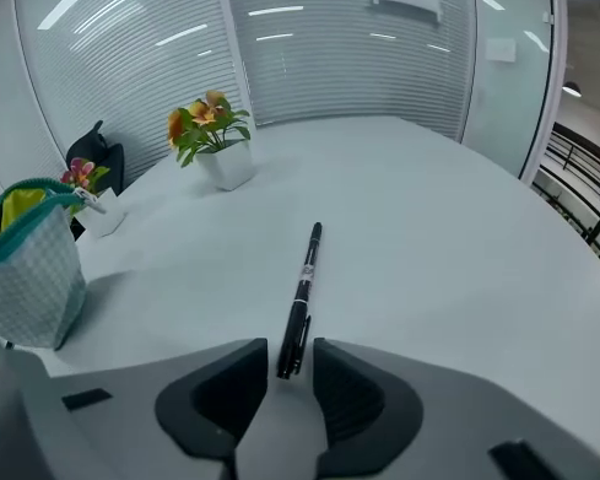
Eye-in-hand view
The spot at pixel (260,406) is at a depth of 8.2 centimeters.
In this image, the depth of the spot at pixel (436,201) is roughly 20.5 centimeters.
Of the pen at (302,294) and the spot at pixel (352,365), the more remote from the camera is the pen at (302,294).
